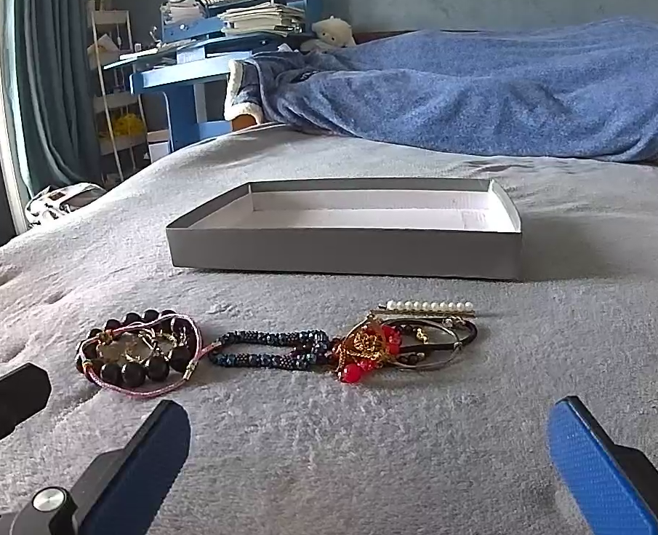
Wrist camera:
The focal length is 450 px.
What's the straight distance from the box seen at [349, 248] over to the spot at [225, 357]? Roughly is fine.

0.13m.

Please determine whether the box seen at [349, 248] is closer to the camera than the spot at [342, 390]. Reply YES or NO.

NO.

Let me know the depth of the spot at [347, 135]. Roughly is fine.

1.13m.

